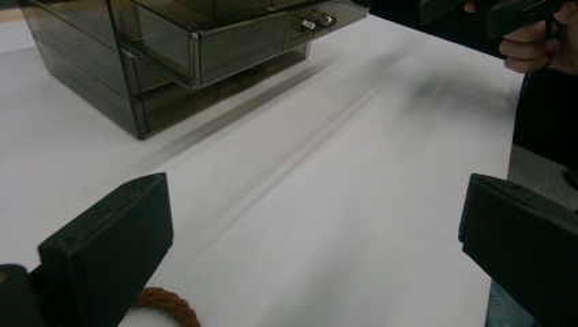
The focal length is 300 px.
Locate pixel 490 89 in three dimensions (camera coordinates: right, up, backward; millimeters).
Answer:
(278, 101, -402)

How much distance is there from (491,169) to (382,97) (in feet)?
0.431

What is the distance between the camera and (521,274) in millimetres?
68

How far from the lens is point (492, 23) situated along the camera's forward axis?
8.97 inches

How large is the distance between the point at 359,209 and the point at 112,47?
0.618ft

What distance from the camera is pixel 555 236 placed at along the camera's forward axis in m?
0.061

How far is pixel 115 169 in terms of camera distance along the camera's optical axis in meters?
0.199

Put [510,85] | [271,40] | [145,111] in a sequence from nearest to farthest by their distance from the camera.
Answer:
[271,40], [145,111], [510,85]

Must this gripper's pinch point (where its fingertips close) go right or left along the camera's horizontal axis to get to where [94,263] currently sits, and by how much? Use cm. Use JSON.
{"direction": "left", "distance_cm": 4.8}

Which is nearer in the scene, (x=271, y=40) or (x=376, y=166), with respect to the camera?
(x=271, y=40)

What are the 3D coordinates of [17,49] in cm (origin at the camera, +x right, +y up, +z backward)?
(-26.2, 11.0, -28.4)

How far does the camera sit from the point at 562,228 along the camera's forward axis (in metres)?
0.060

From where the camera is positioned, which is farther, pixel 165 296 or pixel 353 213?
pixel 353 213

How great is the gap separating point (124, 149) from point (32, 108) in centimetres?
8.8

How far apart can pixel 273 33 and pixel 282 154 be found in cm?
9.1

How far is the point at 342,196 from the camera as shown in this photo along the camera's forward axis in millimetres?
215

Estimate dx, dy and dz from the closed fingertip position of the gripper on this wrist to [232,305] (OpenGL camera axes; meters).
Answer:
(-0.039, -0.066, -0.036)

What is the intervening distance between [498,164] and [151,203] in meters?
0.308

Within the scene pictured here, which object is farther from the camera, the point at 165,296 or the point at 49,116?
the point at 49,116

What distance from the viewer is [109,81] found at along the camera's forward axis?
0.199 m

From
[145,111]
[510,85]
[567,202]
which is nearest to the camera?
[145,111]

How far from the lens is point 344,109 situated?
30.3 cm

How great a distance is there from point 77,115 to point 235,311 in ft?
0.651

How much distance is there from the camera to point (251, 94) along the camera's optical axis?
29.5 cm

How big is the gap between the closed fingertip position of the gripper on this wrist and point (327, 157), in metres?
0.134

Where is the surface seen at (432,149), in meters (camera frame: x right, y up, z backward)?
(0.137, 0.013, -0.277)

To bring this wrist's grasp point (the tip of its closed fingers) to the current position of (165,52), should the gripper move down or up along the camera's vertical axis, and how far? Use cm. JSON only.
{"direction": "up", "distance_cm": 6.5}
